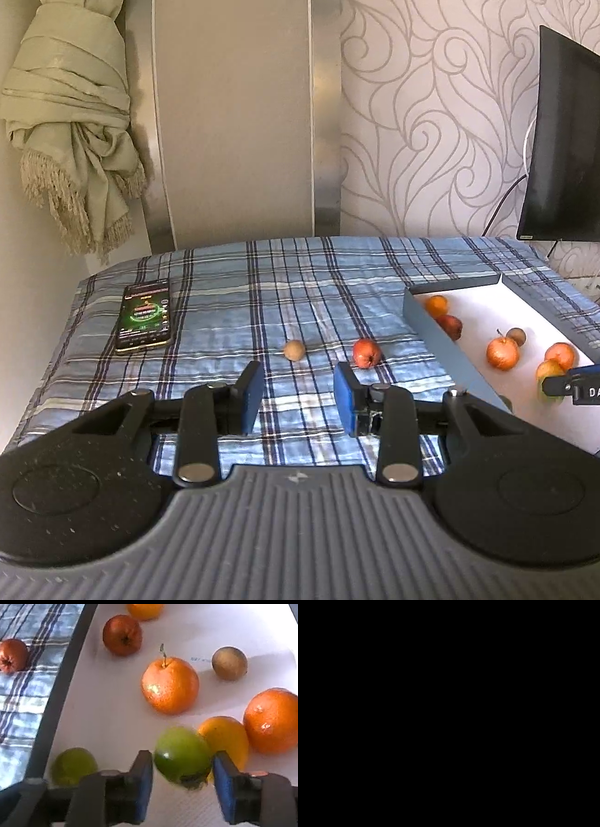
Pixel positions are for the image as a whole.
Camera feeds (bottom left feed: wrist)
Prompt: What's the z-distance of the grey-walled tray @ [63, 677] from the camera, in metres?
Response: 0.232 m.

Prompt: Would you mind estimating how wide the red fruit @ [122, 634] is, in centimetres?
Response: 3.4 cm.

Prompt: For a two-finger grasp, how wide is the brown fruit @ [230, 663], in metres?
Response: 0.026 m.

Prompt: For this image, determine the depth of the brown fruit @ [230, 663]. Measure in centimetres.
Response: 25.1 cm.

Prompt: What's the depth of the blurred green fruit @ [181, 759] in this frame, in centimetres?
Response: 13.8 cm.

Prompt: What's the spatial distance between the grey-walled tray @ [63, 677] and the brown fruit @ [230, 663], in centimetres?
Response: 11.9 cm.

